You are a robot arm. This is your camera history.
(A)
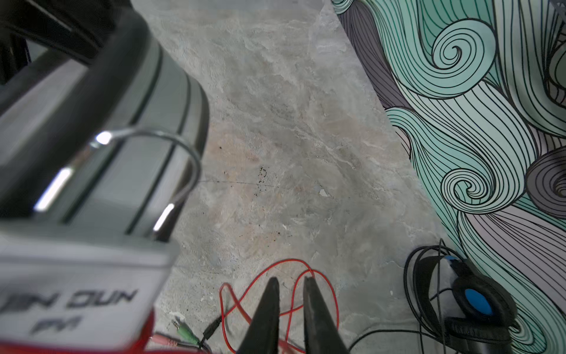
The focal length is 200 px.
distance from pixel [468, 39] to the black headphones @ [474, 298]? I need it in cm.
53.1cm
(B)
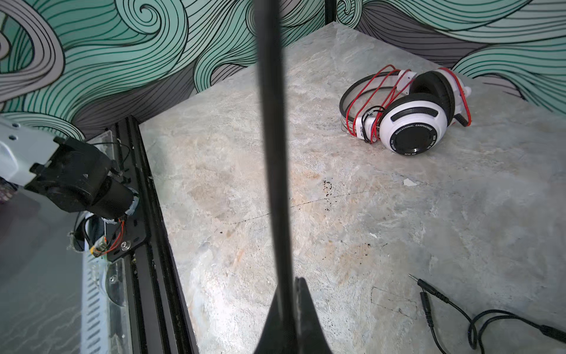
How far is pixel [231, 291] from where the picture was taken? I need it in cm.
29.8cm
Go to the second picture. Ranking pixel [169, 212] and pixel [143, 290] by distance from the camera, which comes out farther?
pixel [169, 212]
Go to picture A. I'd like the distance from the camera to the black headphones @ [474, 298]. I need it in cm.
44.6cm
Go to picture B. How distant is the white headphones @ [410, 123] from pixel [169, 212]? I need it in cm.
45.3cm
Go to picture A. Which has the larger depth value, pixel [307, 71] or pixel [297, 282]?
pixel [307, 71]
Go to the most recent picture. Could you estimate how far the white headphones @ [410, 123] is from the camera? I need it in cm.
30.8cm
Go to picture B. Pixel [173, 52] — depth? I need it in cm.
55.2cm
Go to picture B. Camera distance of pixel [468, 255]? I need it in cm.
27.6cm
